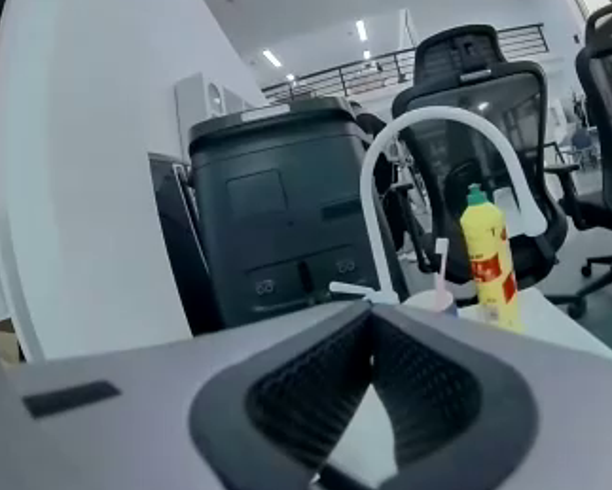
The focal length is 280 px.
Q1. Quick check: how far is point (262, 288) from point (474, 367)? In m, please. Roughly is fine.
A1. 0.77 meters.

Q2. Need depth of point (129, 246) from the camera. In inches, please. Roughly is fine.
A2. 21 inches.

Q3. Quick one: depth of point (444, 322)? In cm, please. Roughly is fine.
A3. 9 centimeters.

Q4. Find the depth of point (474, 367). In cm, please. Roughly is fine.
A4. 7 centimeters.

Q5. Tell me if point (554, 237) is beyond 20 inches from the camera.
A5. Yes.

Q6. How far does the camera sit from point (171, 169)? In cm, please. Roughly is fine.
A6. 105 centimeters.

